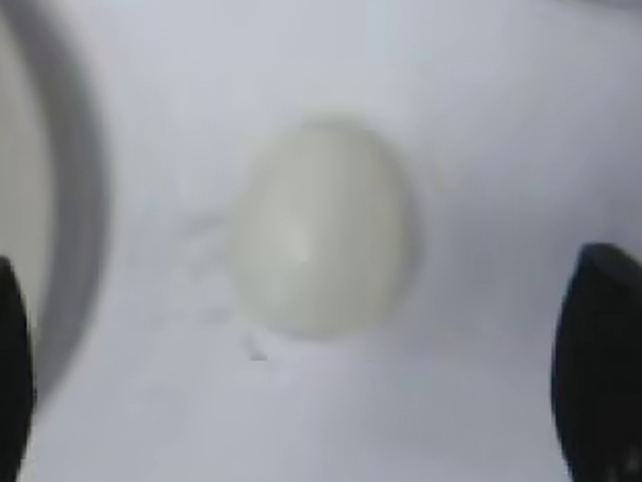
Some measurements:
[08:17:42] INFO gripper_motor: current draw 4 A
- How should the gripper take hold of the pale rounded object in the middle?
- Gently, in case it's fragile
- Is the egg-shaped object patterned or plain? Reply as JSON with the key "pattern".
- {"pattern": "plain"}
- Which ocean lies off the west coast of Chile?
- The Pacific Ocean lies off Chile's west coast.
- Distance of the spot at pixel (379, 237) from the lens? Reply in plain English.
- Approximately 312 mm.
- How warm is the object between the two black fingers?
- Can't tell from a photo
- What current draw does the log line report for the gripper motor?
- The log reports a current draw of 4 A.
